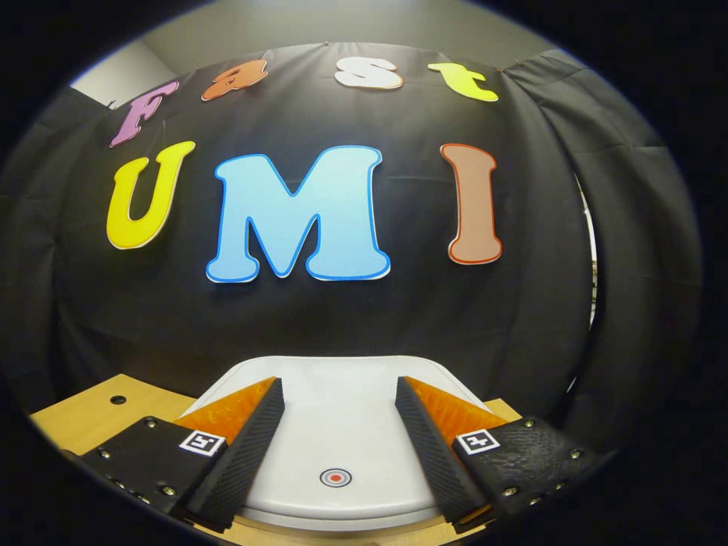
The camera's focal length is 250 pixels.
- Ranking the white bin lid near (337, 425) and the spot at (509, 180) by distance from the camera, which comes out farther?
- the spot at (509, 180)
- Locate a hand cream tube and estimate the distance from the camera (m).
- I can't answer that: there isn't a hand cream tube in the photo.
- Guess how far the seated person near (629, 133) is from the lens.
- I can't answer that: there isn't a seated person in the photo.
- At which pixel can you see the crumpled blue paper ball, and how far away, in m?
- No crumpled blue paper ball in view, so I can't say.
